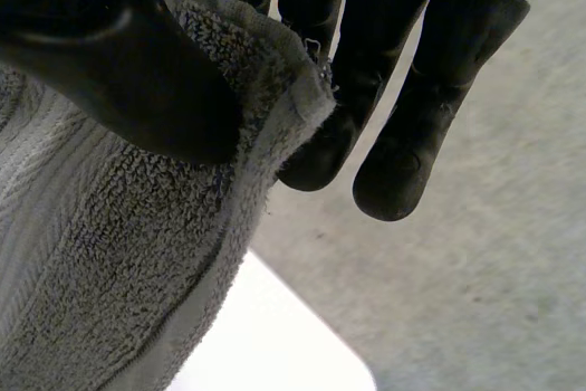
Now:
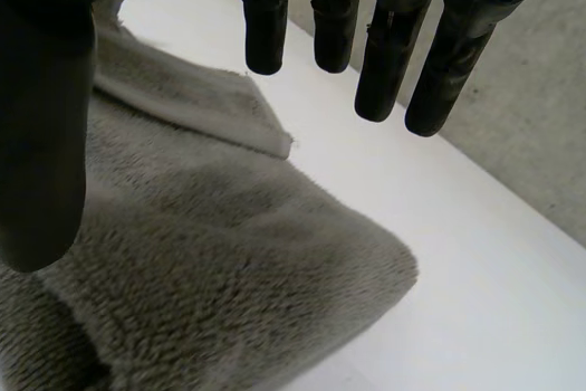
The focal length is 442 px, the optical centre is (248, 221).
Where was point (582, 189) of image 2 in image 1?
[298, 252]
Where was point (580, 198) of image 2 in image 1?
[297, 259]
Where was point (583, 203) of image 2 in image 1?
[299, 264]
